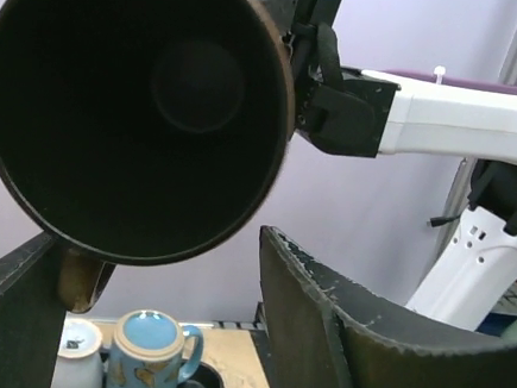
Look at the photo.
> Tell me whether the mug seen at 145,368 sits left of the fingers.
yes
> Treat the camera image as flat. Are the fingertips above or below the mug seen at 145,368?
above
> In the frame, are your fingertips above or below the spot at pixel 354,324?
above
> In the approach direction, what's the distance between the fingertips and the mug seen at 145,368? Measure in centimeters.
8.5
